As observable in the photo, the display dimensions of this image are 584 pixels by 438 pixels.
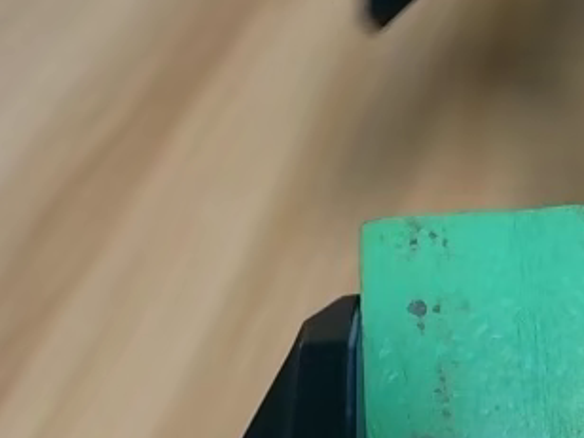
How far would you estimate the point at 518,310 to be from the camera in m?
0.106

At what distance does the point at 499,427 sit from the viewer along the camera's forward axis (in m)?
0.098

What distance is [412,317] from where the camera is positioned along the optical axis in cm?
10.9

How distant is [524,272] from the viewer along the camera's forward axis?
10.9 centimetres

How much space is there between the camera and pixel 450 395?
0.101 meters

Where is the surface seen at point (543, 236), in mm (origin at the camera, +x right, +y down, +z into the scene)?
(39, 3, 112)

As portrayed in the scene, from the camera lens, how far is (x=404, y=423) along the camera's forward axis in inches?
3.94

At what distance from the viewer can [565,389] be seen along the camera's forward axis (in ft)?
0.321

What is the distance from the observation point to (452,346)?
0.105 metres

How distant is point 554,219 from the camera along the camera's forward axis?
113mm

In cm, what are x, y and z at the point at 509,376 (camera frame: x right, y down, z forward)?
(3.0, 2.2, 10.1)
